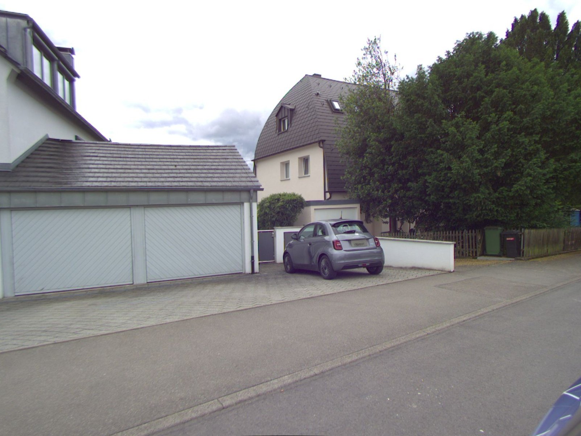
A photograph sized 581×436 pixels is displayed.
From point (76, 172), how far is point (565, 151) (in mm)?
15397

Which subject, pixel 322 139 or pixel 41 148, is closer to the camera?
pixel 41 148

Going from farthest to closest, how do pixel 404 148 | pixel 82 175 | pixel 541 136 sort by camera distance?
pixel 404 148
pixel 541 136
pixel 82 175

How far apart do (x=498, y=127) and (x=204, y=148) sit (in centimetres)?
1012

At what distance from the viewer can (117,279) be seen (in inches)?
388

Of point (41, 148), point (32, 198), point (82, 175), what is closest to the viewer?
point (32, 198)

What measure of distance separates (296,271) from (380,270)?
9.00ft

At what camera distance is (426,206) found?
14613mm

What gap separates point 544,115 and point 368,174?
6.76 meters

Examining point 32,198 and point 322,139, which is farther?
point 322,139

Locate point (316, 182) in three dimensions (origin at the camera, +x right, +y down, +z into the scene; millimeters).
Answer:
(1494, -1969, 20575)

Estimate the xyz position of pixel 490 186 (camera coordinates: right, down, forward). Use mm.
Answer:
(6744, -1014, 12230)

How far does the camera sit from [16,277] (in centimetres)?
894

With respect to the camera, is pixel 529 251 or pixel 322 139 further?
pixel 322 139

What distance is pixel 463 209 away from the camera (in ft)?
43.1

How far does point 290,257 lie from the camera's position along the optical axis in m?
11.2

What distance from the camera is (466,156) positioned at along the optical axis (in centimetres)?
1241

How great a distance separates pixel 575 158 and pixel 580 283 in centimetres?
544

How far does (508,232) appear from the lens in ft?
41.6

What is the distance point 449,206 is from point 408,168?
2061 millimetres

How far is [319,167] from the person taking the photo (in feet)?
66.6

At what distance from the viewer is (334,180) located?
19.4m

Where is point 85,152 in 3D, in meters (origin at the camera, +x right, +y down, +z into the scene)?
(-6.58, -2.04, 11.46)
